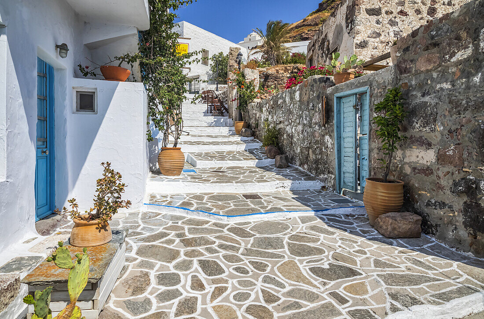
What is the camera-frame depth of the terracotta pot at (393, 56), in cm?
433.2
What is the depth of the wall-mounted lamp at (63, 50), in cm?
407.8
